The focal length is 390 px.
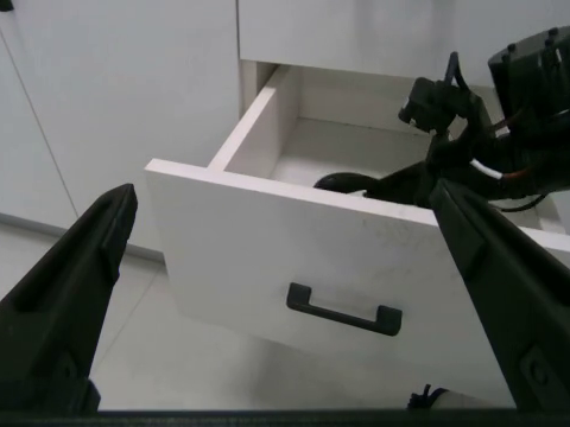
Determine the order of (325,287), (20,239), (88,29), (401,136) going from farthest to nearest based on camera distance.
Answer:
1. (20,239)
2. (401,136)
3. (88,29)
4. (325,287)

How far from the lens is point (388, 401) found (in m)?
0.709

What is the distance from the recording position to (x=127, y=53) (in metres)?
0.537

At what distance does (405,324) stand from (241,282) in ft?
0.517

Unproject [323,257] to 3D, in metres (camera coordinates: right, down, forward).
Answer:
(0.032, 0.038, 0.334)

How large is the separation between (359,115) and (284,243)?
0.433m

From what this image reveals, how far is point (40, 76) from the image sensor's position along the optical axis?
593mm

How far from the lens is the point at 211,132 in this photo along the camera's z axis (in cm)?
58.3

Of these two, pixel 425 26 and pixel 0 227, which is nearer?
pixel 425 26

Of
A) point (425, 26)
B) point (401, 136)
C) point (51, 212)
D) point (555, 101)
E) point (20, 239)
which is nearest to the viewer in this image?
point (555, 101)

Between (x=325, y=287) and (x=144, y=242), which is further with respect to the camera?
(x=144, y=242)

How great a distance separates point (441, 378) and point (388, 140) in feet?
1.328

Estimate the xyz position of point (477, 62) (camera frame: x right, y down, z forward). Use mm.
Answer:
(214, -169, 453)

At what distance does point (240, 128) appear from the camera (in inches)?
17.88

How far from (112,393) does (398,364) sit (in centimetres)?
53.8

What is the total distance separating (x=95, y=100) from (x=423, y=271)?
54.2 cm

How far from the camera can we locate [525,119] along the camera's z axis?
275 mm

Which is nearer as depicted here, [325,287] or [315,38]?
[325,287]

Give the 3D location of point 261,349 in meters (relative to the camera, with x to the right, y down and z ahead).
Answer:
(-0.047, 0.265, 0.753)

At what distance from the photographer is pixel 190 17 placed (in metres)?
0.488

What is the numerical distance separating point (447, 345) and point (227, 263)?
21.7cm

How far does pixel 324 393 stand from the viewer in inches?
27.74

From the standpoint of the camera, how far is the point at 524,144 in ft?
0.931
